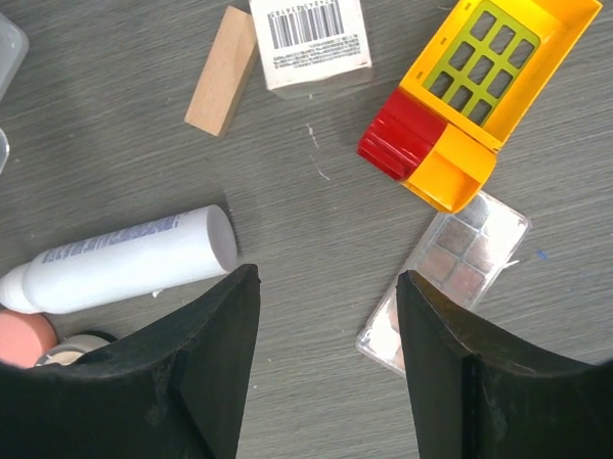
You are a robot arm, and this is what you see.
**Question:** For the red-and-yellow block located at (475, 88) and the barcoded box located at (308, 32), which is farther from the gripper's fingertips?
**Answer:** the red-and-yellow block

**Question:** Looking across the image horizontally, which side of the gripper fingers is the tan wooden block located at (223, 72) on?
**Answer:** left

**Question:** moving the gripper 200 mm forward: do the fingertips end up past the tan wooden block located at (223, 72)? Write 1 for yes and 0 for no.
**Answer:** 1

